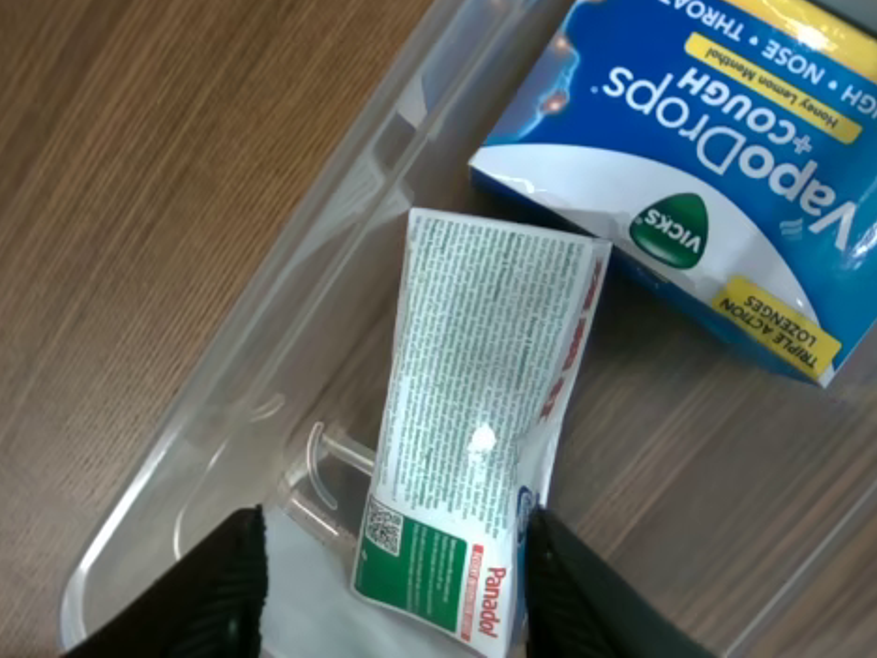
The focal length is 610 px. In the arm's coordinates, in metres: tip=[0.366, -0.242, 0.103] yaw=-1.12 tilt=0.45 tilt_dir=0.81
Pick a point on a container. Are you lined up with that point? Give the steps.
Container: pixel (782, 501)
Going straight down, the gripper lands at: (438, 437)
Gap right in the image ≈ 0.106 m
Gap up in the image ≈ -0.026 m
Image right, in the arm's axes = (cos(yaw), sin(yaw)) = (cos(-1.12), sin(-1.12)) = (0.436, -0.900)
Image up, in the arm's axes = (-sin(yaw), cos(yaw)) = (0.900, 0.436)
Move = gap right × image right + gap up × image up = 0.106 × (0.436, -0.900) + (-0.026) × (0.900, 0.436) = (0.023, -0.107) m
Goal = tip + move = (0.366, -0.242) + (0.023, -0.107) = (0.389, -0.349) m
Length of the move = √(0.023² + (-0.107)²) = 0.109 m
Lined up (within 0.02 m)? 0.109 ≥ 0.02, so no
